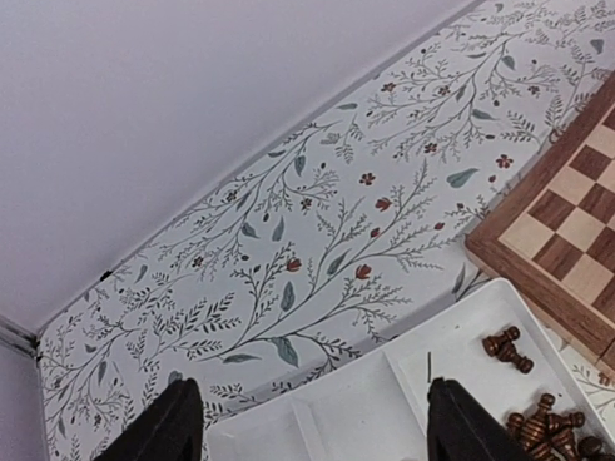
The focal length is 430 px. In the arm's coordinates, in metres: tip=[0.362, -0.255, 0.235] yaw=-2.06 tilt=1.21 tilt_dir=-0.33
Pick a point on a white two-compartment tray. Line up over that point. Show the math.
White two-compartment tray: at (343, 432)
Going straight down, the gripper lands at: (440, 458)
Offset right in the picture ≈ -0.073 m
Offset up in the picture ≈ 0.029 m
Picture right, in the arm's axes = (cos(yaw), sin(yaw)) = (cos(-2.06), sin(-2.06)) = (-0.470, -0.883)
Picture up, in the arm's axes = (-sin(yaw), cos(yaw)) = (0.883, -0.470)
Move = offset right × picture right + offset up × picture up = -0.073 × (-0.470, -0.883) + 0.029 × (0.883, -0.470) = (0.060, 0.051) m
Goal = tip + move = (0.362, -0.255) + (0.060, 0.051) = (0.422, -0.204) m
Distance to move = √(0.060² + 0.051²) = 0.079 m
Lined up before moving (within 0.02 m)? 0.079 ≥ 0.02, so no
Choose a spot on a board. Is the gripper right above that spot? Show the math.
Board: at (605, 234)
Going straight down, the gripper lands at: (440, 458)
Offset right in the picture ≈ 0.155 m
Offset up in the picture ≈ 0.131 m
Picture right, in the arm's axes = (cos(yaw), sin(yaw)) = (cos(-2.06), sin(-2.06)) = (-0.470, -0.883)
Picture up, in the arm's axes = (-sin(yaw), cos(yaw)) = (0.883, -0.470)
Move = offset right × picture right + offset up × picture up = 0.155 × (-0.470, -0.883) + 0.131 × (0.883, -0.470) = (0.043, -0.198) m
Goal = tip + move = (0.362, -0.255) + (0.043, -0.198) = (0.405, -0.453) m
Distance to move = √(0.043² + (-0.198)²) = 0.203 m
Lined up (within 0.02 m)? 0.203 ≥ 0.02, so no
